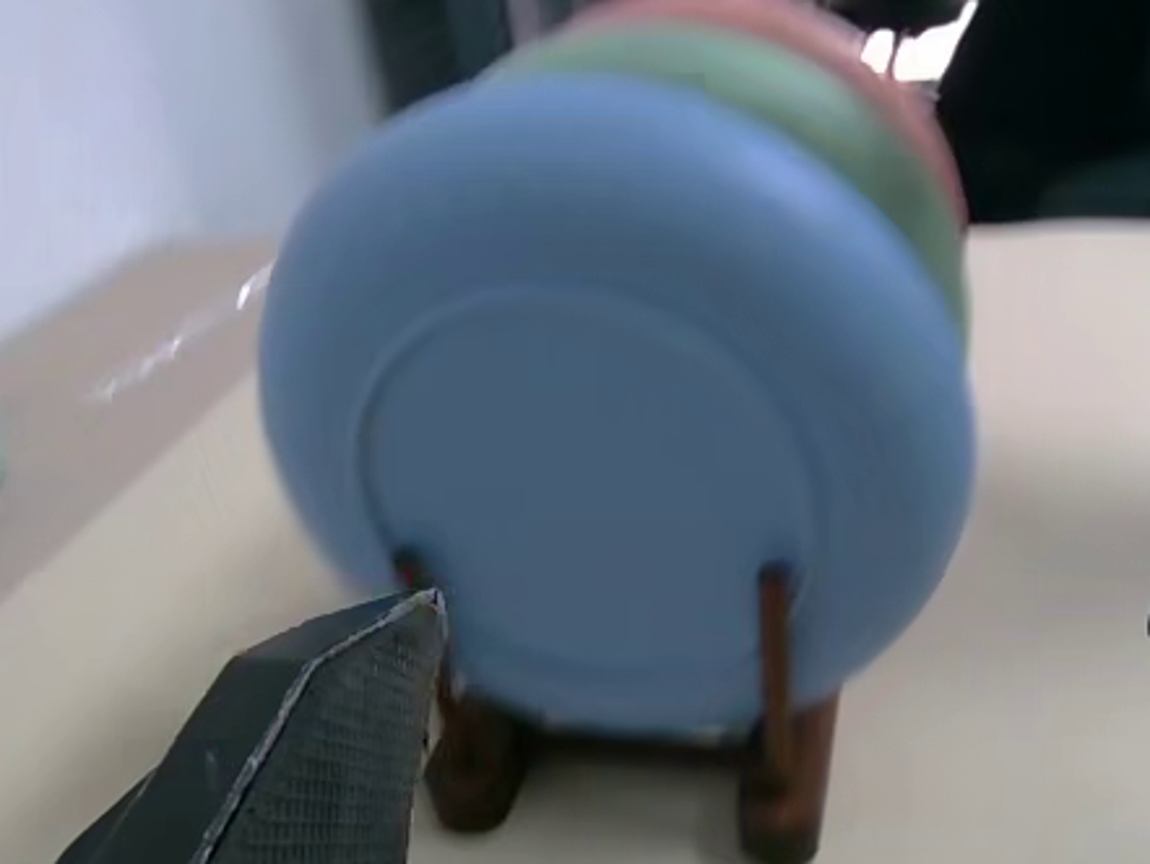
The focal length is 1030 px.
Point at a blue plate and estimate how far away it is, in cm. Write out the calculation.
Position in the image: (612, 441)
Edges: (346, 164), (894, 636)
Apparent span = √((894 - 346)² + (636 - 164)²) = 723 px
Physical span ≈ 17.5 cm
Depth = focal length × physical span / apparent span = 1030 × 17.5 / 723 = 24.9 cm
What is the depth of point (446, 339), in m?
0.232
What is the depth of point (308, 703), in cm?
7.2
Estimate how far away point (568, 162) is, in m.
0.207
